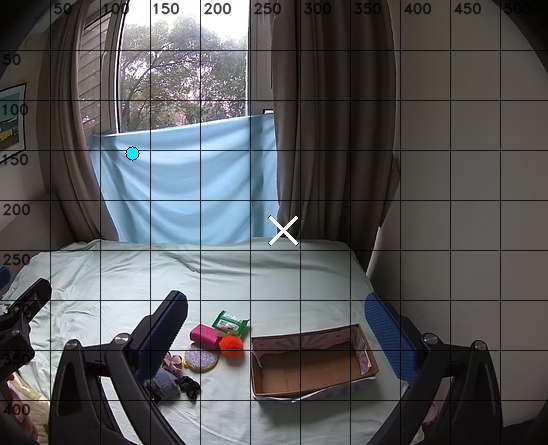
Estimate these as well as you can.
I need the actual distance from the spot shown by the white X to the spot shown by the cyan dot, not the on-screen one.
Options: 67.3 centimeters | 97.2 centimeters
97.2 centimeters
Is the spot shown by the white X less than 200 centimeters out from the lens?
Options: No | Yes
Yes
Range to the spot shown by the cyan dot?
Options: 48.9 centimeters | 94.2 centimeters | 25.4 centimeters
94.2 centimeters
